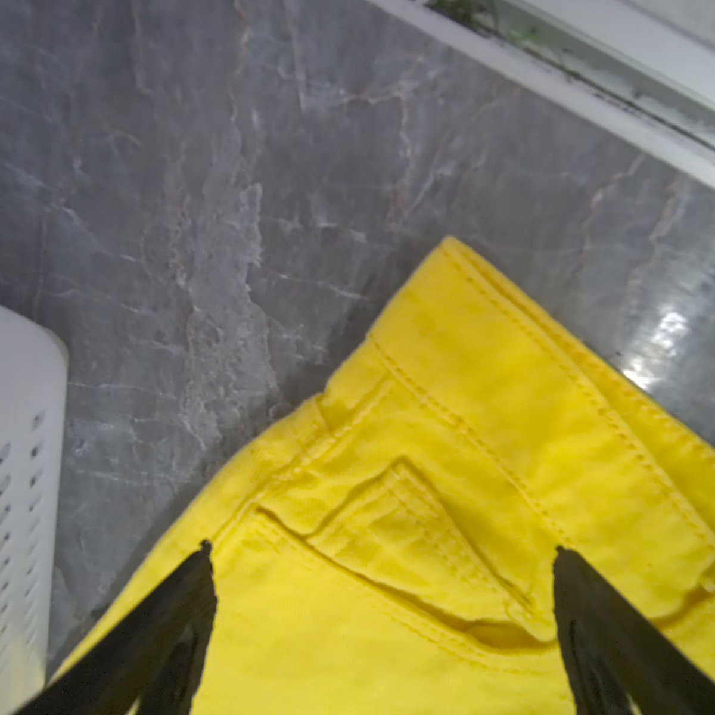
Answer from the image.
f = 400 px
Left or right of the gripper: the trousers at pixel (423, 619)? Right.
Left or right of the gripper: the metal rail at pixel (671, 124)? Right.
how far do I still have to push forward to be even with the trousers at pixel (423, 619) Roughly 2cm.
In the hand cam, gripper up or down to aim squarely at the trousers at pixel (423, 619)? Down.
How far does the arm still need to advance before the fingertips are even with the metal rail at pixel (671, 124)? Roughly 4cm.
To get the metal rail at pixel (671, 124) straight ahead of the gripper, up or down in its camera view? Up.
